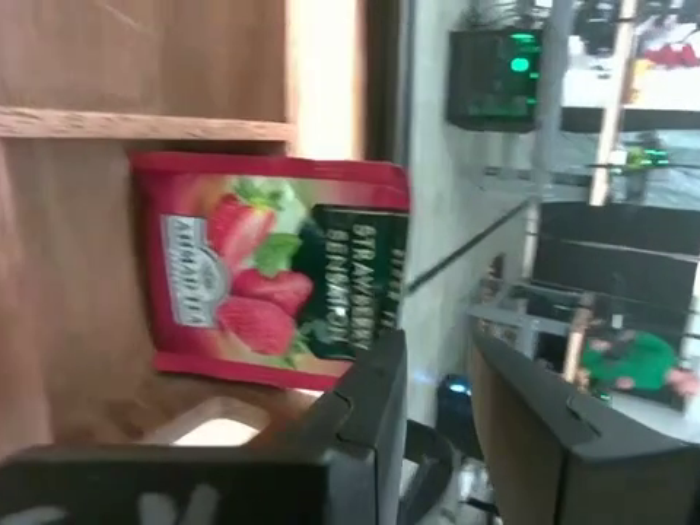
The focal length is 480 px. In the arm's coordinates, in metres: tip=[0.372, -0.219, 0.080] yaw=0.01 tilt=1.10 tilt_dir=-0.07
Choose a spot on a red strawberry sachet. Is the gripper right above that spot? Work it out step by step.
Red strawberry sachet: at (276, 232)
Spot straight below the gripper: (310, 309)
Offset right in the image ≈ 0.001 m
Offset up in the image ≈ 0.019 m
Image right, in the arm's axes = (cos(yaw), sin(yaw)) = (cos(0.01), sin(0.01)) = (1.000, 0.010)
Image up, in the arm's axes = (-sin(yaw), cos(yaw)) = (-0.010, 1.000)
Move = offset right · image right + offset up · image up = 0.001 · (1.000, 0.010) + 0.019 · (-0.010, 1.000) = (0.001, 0.019) m
Goal = tip + move = (0.372, -0.219) + (0.001, 0.019) = (0.373, -0.200) m
Distance to move = √(0.001² + 0.019²) = 0.019 m
Lined up (within 0.02 m)? 0.019 < 0.02, so yes
